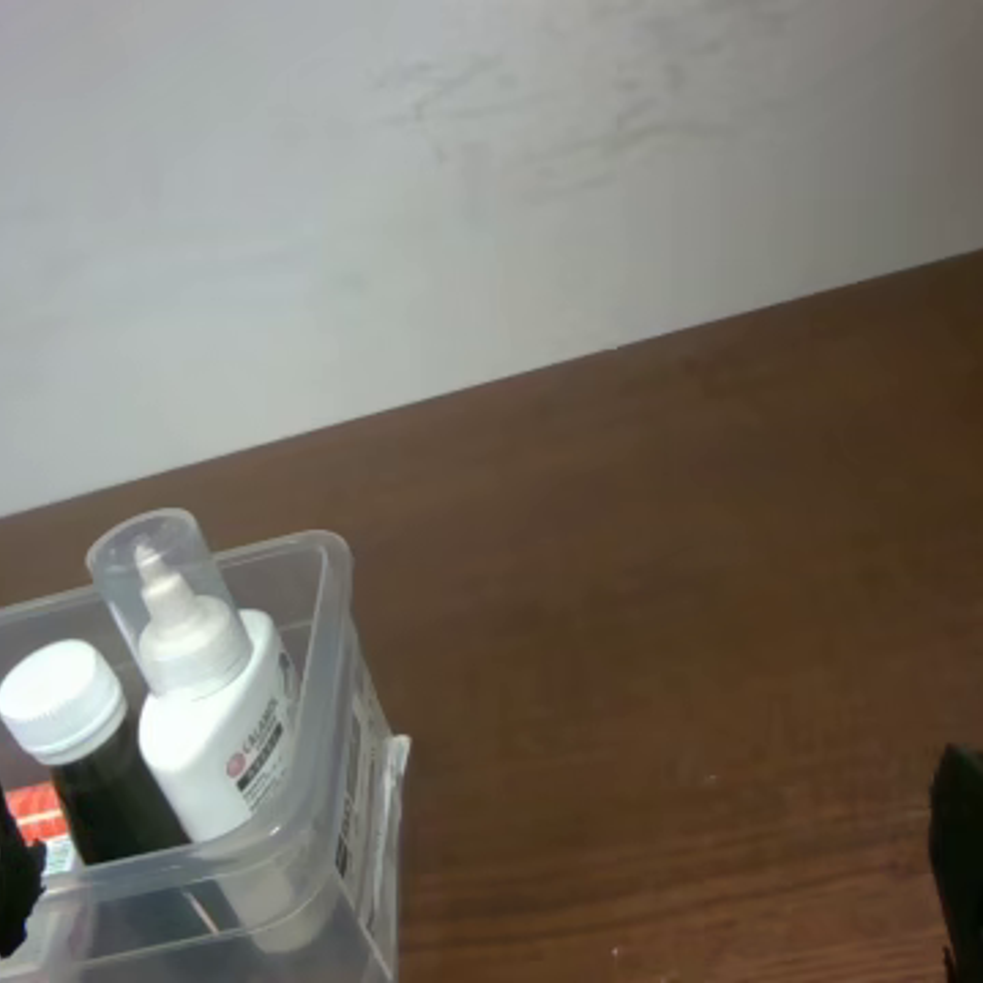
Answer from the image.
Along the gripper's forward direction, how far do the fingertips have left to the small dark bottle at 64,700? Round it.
approximately 13 cm
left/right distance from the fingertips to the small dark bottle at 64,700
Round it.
left 10 cm
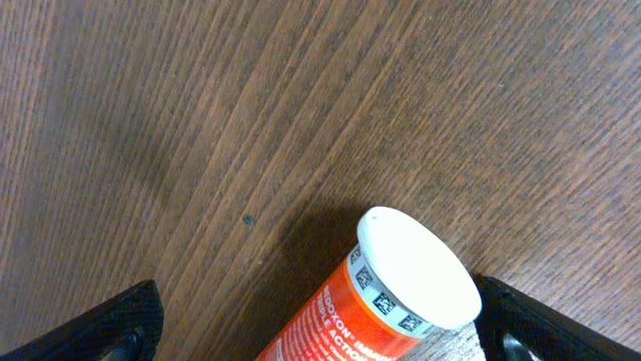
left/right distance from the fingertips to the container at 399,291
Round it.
right 2 cm
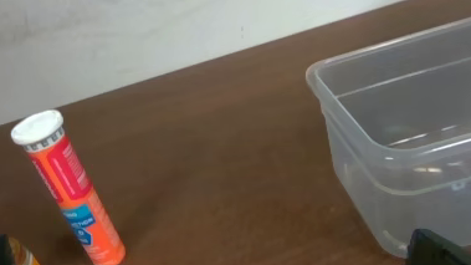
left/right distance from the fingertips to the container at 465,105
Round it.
right 22 cm
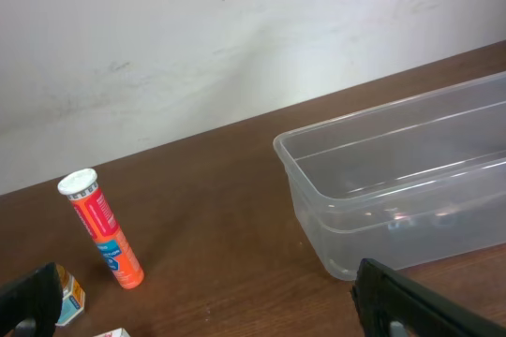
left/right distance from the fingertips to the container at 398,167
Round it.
right 22 cm
